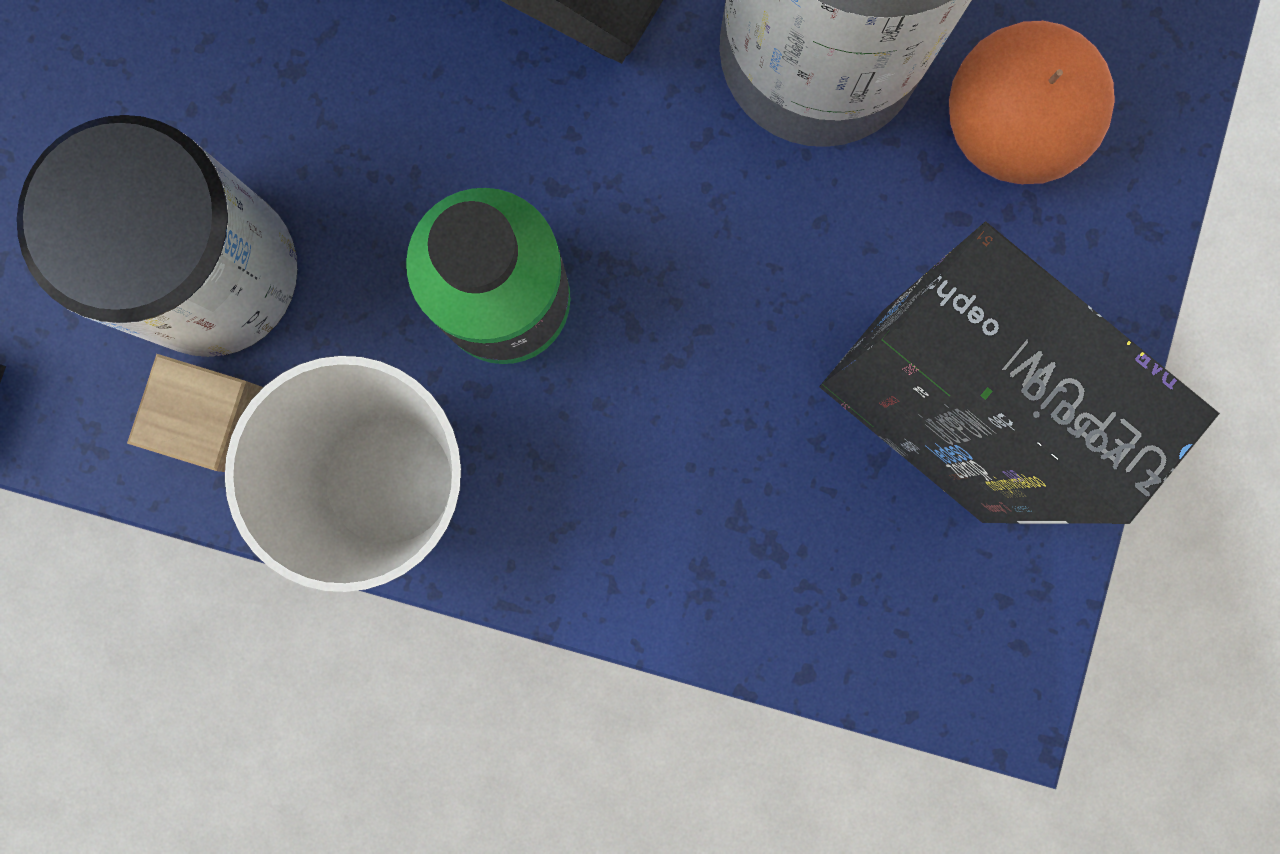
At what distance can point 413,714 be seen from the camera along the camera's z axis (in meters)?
1.344

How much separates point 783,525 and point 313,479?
19.6cm

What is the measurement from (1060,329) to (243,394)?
31.9cm

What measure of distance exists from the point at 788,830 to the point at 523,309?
3.110 ft

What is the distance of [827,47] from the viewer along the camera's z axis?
0.483 meters

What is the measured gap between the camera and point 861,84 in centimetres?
51.8

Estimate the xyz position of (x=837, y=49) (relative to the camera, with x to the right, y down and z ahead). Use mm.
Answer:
(68, -130, 483)

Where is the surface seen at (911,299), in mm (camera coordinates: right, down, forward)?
(89, -42, 460)

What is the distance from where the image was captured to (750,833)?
1336 mm

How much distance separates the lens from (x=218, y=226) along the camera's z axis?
19.35 inches

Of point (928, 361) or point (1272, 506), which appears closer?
point (928, 361)

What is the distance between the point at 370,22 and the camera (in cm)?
60.7

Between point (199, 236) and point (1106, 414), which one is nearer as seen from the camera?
point (1106, 414)

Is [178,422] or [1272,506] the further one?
[1272,506]

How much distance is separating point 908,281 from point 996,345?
187mm

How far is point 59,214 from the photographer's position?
490 millimetres

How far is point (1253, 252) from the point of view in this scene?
1.374 meters
